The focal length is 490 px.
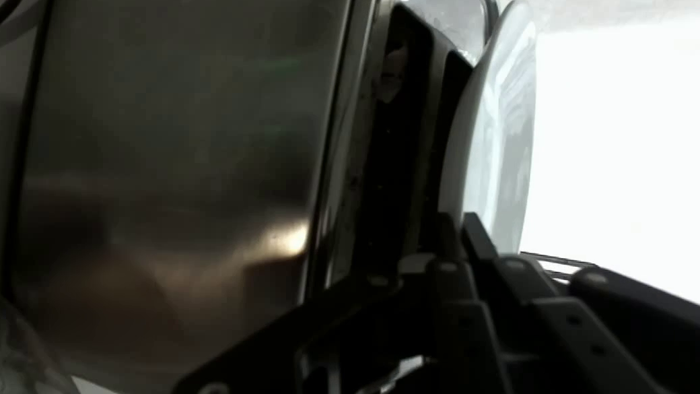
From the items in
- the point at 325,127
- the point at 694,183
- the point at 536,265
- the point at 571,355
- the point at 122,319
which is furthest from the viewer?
the point at 694,183

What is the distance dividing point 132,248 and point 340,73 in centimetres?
11.4

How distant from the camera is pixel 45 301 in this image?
0.23 meters

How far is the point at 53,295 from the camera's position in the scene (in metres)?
0.23

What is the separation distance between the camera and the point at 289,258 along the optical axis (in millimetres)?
178

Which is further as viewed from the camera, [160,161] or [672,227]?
[672,227]

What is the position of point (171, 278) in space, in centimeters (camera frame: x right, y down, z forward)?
(-7.1, 3.2, 20.0)

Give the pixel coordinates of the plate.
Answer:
[495, 124]

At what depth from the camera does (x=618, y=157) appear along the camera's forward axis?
579 mm

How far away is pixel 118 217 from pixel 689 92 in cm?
59.0

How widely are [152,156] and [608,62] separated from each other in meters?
0.56

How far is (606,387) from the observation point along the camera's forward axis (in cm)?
7.7

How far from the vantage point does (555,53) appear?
60.8cm

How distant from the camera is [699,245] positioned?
539 millimetres

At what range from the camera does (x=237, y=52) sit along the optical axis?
0.632 ft

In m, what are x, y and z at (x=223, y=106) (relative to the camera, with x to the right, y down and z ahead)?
(-0.049, -0.035, 0.193)

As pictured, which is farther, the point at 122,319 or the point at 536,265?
the point at 122,319

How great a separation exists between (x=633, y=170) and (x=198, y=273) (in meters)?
0.55
